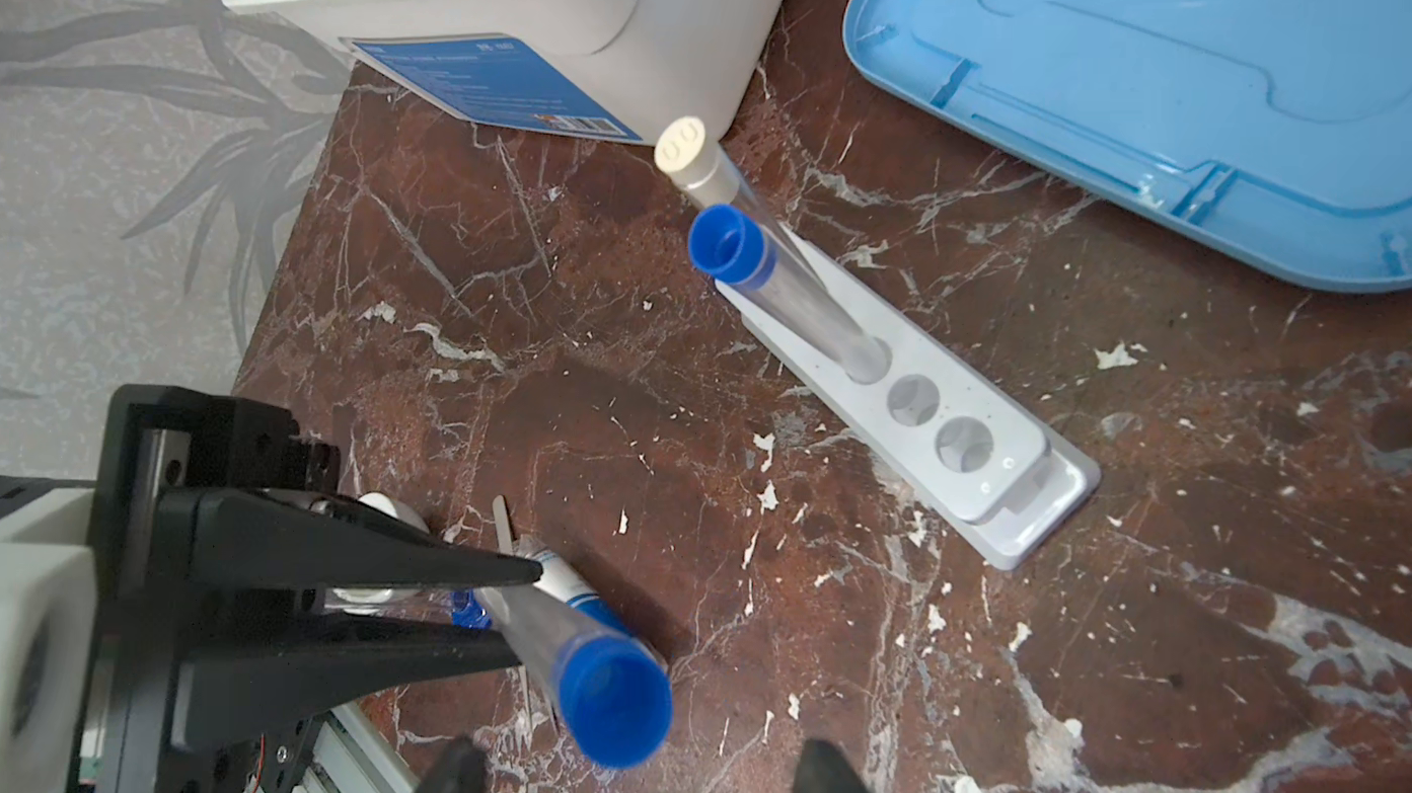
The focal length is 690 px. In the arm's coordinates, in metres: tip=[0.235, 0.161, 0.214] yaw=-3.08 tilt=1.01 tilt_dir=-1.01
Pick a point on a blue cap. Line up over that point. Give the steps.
Blue cap: at (625, 705)
Where the gripper would land: (628, 769)
Gap right in the picture ≈ 0.000 m
Gap up in the picture ≈ 0.007 m
Picture right, in the arm's axes = (cos(yaw), sin(yaw)) = (cos(-3.08), sin(-3.08)) = (-0.998, -0.062)
Picture up, in the arm's axes = (-sin(yaw), cos(yaw)) = (0.062, -0.998)
Move = gap right × picture right + gap up × picture up = 0.000 × (-0.998, -0.062) + 0.007 × (0.062, -0.998) = (0.000, -0.007) m
Goal = tip + move = (0.235, 0.161) + (0.000, -0.007) = (0.235, 0.154) m
Length of the move = √(0.000² + (-0.007)²) = 0.007 m
Lined up before the move (within 0.02 m)? 0.007 < 0.02, so yes
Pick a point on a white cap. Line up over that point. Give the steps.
White cap: at (692, 160)
Where the gripper would land: (628, 769)
Gap right in the picture ≈ -0.008 m (measured parallel to the ground, though from here the point appears right of the landing spot)
Gap up in the picture ≈ 0.124 m
Picture right, in the arm's axes = (cos(yaw), sin(yaw)) = (cos(-3.08), sin(-3.08)) = (-0.998, -0.062)
Picture up, in the arm's axes = (-sin(yaw), cos(yaw)) = (0.062, -0.998)
Move = gap right × picture right + gap up × picture up = -0.008 × (-0.998, -0.062) + 0.124 × (0.062, -0.998) = (0.016, -0.123) m
Goal = tip + move = (0.235, 0.161) + (0.016, -0.123) = (0.251, 0.038) m
Length of the move = √(0.016² + (-0.123)²) = 0.124 m
Lined up before the move (within 0.02 m)? 0.124 ≥ 0.02, so no
